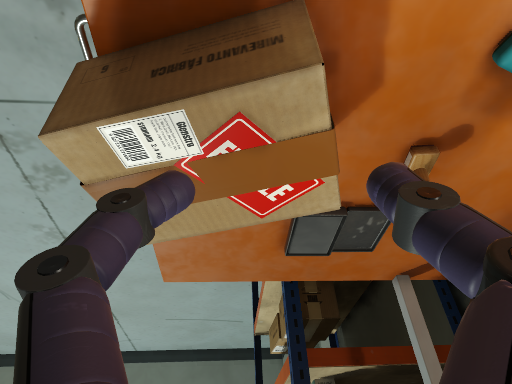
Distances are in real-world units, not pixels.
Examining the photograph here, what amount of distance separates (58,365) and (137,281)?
8.639 ft

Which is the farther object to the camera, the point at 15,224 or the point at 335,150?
the point at 15,224

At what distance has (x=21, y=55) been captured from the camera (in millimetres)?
1189

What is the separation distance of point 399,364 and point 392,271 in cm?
32.5

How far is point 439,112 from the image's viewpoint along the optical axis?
366 millimetres

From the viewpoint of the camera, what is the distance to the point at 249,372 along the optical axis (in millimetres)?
3662

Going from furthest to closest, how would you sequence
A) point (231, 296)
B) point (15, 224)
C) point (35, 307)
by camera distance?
point (231, 296) → point (15, 224) → point (35, 307)

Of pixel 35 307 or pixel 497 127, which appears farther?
pixel 497 127

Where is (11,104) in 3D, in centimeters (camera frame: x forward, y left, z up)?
(133.4, 92.7, 33.2)

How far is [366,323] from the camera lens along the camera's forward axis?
153.9 centimetres

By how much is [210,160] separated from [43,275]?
0.603 feet

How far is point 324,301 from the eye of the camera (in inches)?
53.36

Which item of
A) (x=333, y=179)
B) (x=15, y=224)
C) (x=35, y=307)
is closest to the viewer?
(x=35, y=307)

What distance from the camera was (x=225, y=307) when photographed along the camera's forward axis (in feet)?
9.599

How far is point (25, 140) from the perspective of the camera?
4.826ft

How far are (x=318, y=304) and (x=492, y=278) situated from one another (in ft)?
4.403

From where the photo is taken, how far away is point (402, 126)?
1.240 ft

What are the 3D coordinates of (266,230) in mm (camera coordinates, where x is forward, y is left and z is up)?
(521, -16, -57)

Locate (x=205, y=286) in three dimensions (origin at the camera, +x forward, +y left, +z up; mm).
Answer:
(2606, 374, -700)

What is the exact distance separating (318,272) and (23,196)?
5.532 ft

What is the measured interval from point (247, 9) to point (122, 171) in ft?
0.527

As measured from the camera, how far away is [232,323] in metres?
3.219
